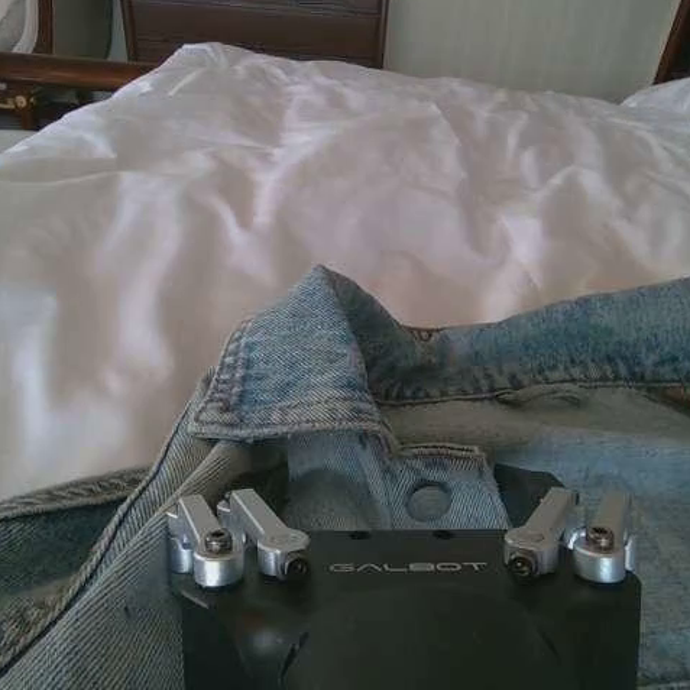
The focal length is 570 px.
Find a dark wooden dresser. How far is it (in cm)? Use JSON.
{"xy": [343, 28], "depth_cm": 250.0}
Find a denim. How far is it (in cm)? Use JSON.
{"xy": [670, 394], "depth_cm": 28.6}
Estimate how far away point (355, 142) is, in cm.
61.7
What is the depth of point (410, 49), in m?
2.993
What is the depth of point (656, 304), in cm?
28.6
